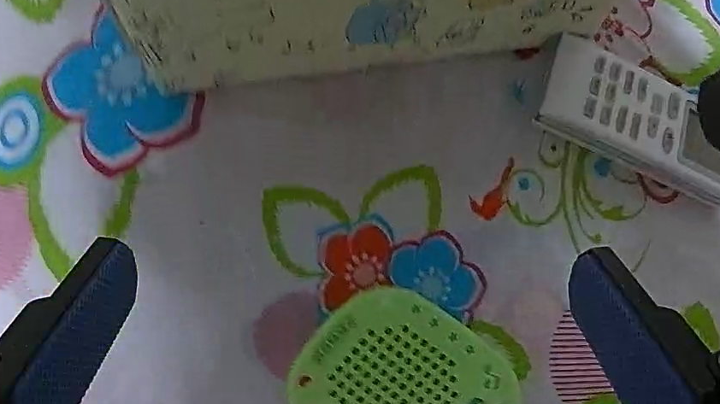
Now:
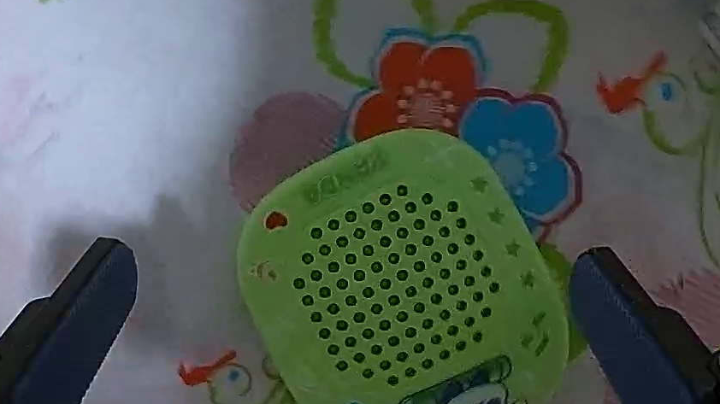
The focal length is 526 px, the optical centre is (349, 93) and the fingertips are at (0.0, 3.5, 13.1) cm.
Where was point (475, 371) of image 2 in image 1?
out of view
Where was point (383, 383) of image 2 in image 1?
out of view
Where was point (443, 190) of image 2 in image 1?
[396, 322]
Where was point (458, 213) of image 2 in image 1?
[410, 331]
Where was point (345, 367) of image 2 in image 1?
out of view
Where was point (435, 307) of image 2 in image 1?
[420, 388]
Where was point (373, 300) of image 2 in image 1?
[382, 400]
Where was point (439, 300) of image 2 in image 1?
[421, 384]
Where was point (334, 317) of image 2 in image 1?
out of view
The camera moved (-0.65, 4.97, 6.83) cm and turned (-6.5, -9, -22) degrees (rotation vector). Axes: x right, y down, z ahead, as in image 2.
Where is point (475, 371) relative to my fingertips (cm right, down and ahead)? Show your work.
Match in image 1: out of view, so can't triangulate
Depth by eye: about 11.8 cm
Right of the camera: about 3.2 cm
Down from the camera: about 7.1 cm
From the fingertips = (right, down, depth) - fingertips = (3.2, 7.1, 11.8) - (0.0, 3.5, 13.1) = (3.2, 3.6, -1.3) cm
Would the fingertips close on that exact spot? no
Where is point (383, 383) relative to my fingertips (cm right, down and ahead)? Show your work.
Match in image 1: out of view, so can't triangulate
Depth by eye: about 11.7 cm
Right of the camera: about 0.9 cm
Down from the camera: about 7.2 cm
From the fingertips = (right, down, depth) - fingertips = (0.9, 7.2, 11.7) - (0.0, 3.5, 13.1) = (0.9, 3.7, -1.4) cm
Would the fingertips close on that exact spot? no
